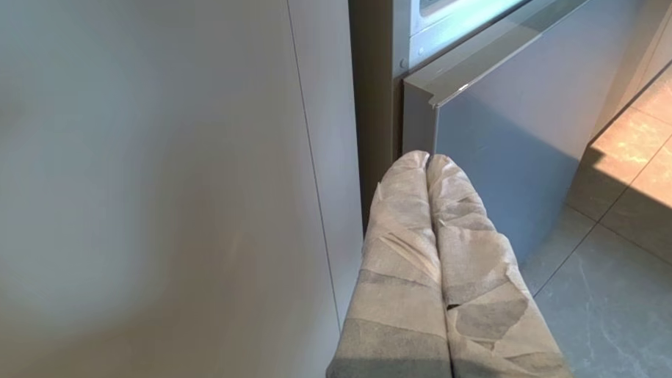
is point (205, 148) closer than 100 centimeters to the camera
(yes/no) Yes
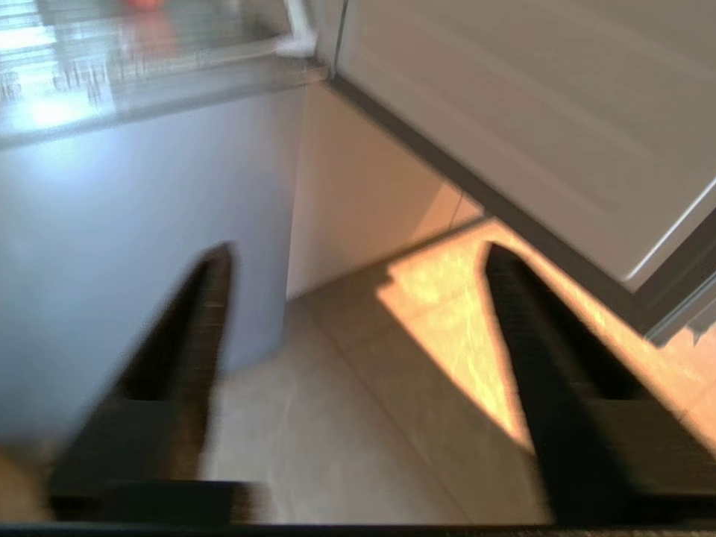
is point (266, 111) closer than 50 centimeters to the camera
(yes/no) No
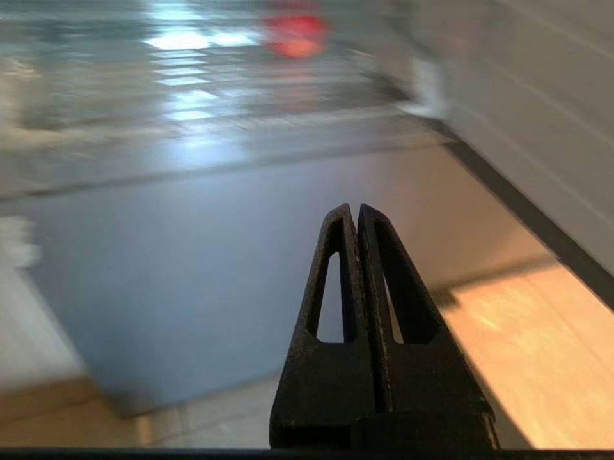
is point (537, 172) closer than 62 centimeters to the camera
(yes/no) Yes
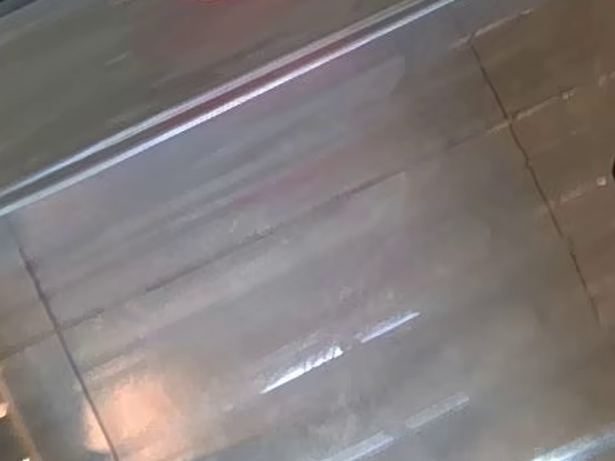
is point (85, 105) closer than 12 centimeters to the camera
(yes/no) No
